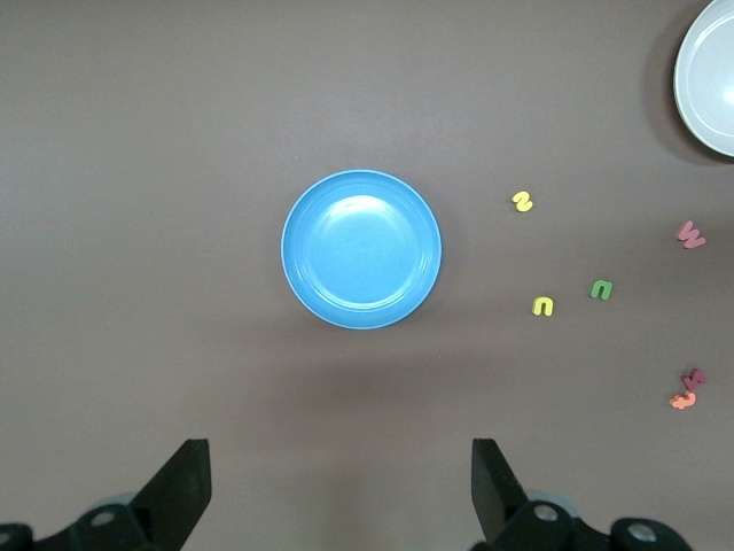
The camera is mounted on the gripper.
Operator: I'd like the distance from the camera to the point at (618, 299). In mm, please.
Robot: about 578 mm
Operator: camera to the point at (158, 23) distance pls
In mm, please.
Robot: about 533 mm
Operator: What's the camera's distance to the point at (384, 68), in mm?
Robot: about 537 mm
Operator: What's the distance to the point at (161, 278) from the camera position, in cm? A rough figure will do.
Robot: about 58 cm
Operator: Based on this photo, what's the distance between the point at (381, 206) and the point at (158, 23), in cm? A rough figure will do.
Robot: about 35 cm
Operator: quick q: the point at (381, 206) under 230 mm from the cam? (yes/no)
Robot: no
